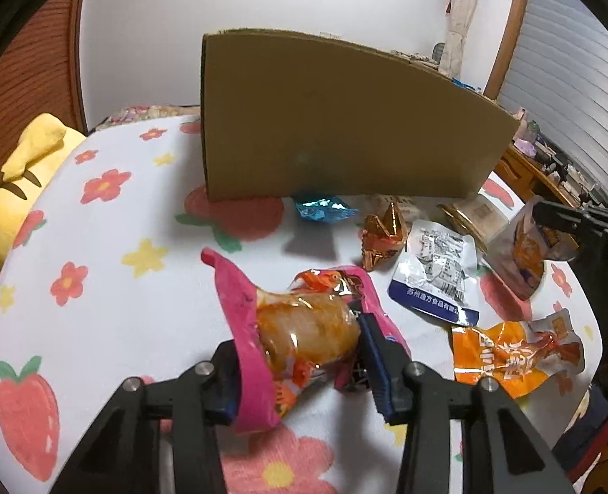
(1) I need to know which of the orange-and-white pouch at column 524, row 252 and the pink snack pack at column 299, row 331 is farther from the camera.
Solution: The orange-and-white pouch.
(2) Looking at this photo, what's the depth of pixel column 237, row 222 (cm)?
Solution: 17.8 cm.
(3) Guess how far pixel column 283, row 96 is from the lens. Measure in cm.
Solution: 13.5 cm.
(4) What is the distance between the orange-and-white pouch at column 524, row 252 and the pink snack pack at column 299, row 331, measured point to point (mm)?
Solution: 190 mm.
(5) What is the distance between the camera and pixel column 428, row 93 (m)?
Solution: 0.147 m.
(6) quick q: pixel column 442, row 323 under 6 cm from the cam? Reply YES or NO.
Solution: NO.
